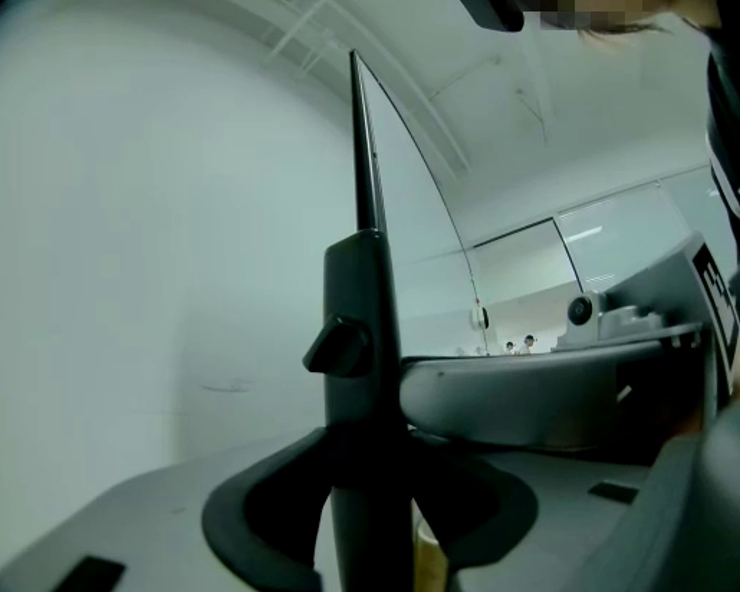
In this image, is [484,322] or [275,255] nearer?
[275,255]

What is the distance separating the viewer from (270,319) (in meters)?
0.538

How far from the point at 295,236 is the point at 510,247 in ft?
6.475

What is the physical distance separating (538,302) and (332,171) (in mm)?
2101

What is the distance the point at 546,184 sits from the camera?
1585 millimetres

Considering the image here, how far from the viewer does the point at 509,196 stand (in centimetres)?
182.4

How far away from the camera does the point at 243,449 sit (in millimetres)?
368

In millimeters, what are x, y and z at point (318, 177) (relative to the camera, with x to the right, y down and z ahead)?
(-221, -517, 881)

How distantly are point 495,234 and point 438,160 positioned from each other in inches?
35.16

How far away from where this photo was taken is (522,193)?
174.0cm

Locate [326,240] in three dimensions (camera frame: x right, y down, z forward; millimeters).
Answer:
(-159, -207, 792)

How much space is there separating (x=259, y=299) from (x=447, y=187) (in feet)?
7.732

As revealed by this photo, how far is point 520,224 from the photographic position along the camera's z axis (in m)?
1.724

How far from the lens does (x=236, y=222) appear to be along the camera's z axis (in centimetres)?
55.6

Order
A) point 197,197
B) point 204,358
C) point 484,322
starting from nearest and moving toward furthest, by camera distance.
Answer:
point 204,358 < point 197,197 < point 484,322

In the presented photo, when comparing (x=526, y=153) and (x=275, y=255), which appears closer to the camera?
(x=275, y=255)

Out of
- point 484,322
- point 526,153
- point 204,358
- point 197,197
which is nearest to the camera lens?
point 204,358

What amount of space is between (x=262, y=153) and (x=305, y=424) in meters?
0.929

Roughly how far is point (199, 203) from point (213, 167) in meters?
0.156

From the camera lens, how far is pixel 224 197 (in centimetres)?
54.8

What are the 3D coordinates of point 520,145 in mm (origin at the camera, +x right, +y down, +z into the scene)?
(1445, -1507, 1669)

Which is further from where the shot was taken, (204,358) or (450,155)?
(450,155)

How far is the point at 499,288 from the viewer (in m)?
1.968
